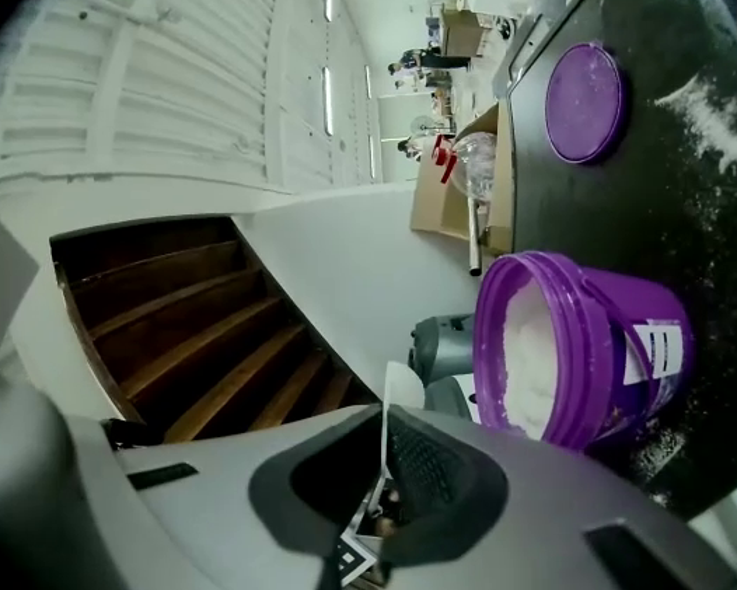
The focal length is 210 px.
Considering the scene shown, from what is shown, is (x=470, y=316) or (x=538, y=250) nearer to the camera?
(x=538, y=250)

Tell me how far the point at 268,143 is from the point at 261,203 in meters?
0.845

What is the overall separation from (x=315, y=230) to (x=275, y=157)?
47.91 inches

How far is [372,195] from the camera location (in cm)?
136.1

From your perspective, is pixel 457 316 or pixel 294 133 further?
pixel 294 133

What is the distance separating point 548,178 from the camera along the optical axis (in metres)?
0.258

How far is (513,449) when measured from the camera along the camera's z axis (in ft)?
0.172

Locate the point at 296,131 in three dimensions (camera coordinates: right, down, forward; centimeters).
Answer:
(-98.7, -216.4, 236.8)

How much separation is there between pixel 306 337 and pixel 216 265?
822 mm

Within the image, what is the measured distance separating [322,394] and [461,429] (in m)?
1.572

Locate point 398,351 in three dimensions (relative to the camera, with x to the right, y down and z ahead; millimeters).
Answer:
(228, 431, 1571)

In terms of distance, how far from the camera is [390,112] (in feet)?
15.014

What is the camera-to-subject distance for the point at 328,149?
3.323 meters

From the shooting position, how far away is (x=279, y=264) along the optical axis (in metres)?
1.566

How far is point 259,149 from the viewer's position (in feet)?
6.021

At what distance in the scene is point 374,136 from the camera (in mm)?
4416

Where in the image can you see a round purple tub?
(597, 377)

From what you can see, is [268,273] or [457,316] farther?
[268,273]
